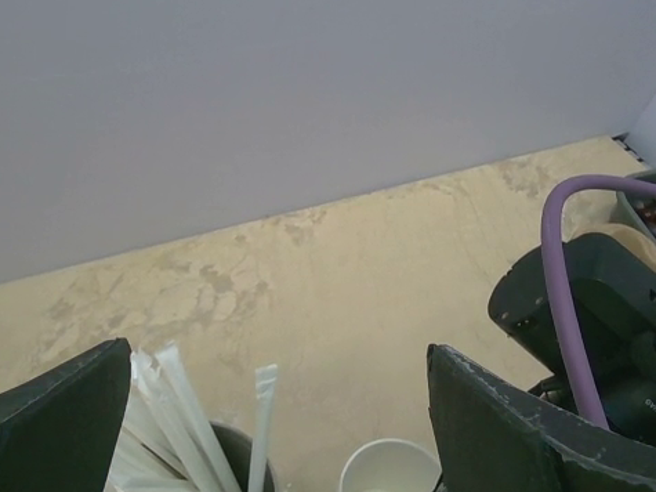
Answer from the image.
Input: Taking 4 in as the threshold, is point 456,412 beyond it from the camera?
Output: yes
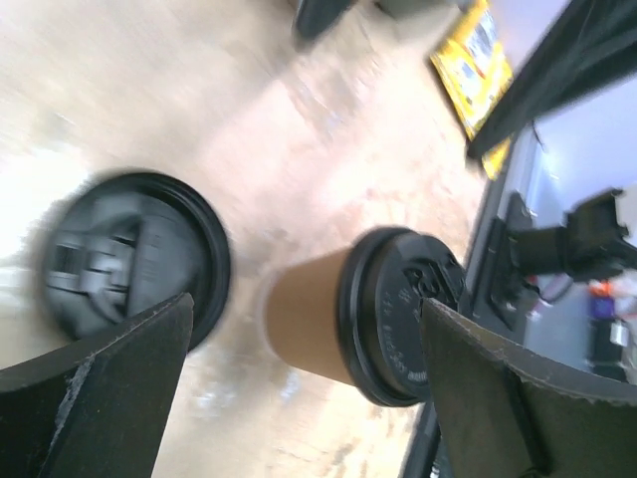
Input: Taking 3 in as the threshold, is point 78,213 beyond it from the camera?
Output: yes
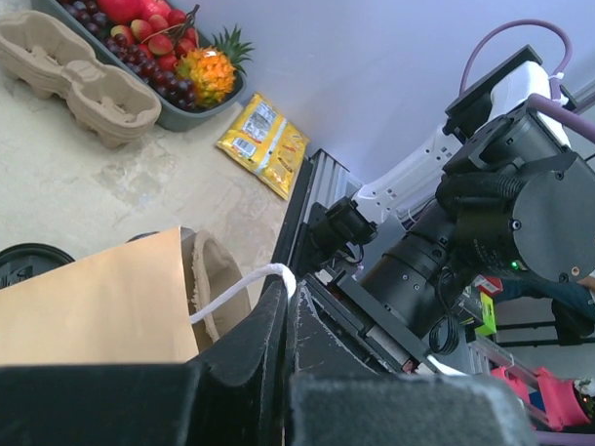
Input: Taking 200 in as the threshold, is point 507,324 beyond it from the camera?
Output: no
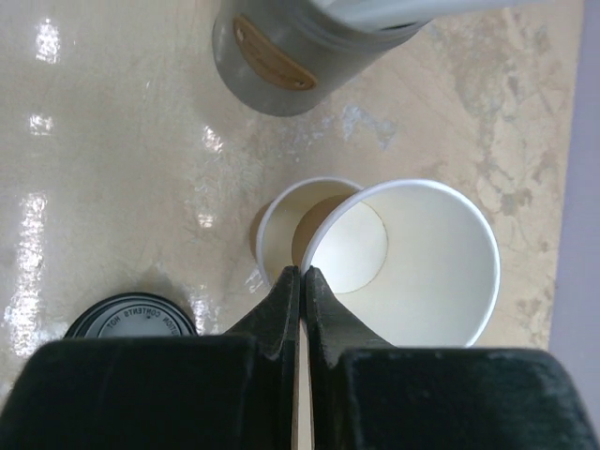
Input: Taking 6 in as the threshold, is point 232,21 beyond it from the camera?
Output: yes
